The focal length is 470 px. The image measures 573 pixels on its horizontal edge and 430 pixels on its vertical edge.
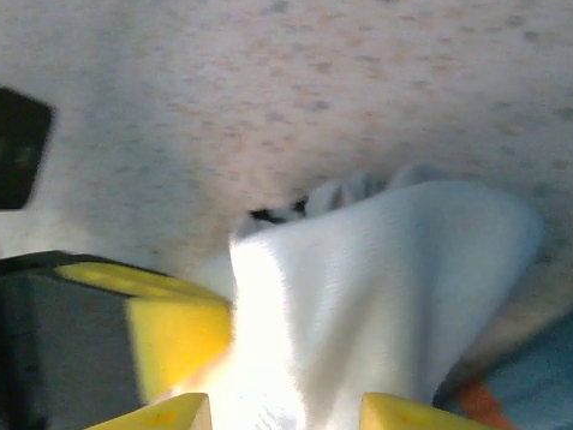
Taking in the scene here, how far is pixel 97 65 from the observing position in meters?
0.236

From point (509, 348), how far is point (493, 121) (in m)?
0.059

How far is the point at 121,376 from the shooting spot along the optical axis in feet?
0.474

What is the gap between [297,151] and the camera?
0.532 feet

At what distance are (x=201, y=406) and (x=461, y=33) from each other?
11.2cm

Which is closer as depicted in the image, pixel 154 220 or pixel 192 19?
pixel 192 19

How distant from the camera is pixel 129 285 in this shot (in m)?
0.162

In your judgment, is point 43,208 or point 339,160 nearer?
point 339,160

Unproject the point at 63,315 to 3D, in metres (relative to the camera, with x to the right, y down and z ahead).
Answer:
(-0.070, 0.032, 0.145)

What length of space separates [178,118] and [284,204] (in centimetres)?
6.7

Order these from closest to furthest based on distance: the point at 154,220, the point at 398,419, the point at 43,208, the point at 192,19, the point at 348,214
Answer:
the point at 398,419
the point at 348,214
the point at 192,19
the point at 154,220
the point at 43,208

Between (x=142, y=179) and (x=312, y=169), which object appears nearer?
(x=312, y=169)

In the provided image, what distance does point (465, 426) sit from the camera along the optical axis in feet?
0.236

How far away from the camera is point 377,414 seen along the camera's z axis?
77mm

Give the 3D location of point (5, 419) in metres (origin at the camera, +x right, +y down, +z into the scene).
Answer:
(-0.093, 0.068, 0.148)

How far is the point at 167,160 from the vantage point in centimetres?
20.6

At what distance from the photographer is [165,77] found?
204 mm

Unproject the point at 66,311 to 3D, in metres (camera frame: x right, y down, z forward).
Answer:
(-0.069, 0.030, 0.145)

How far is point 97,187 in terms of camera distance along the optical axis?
0.243m

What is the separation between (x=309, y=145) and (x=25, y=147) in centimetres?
10.3

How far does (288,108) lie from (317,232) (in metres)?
0.064

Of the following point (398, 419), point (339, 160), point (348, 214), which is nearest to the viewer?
point (398, 419)
